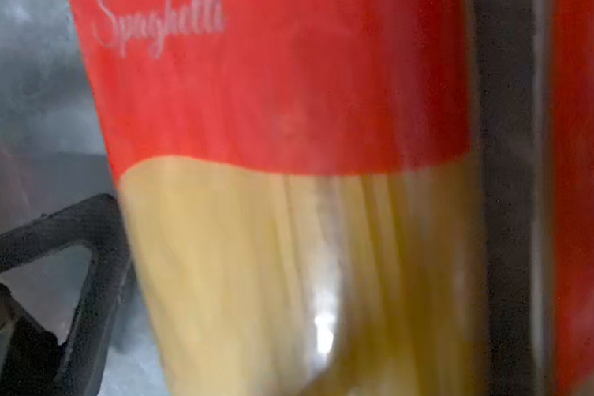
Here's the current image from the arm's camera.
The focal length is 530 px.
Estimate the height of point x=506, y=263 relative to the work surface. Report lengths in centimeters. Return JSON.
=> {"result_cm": 0}
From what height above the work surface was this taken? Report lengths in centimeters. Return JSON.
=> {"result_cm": 7}
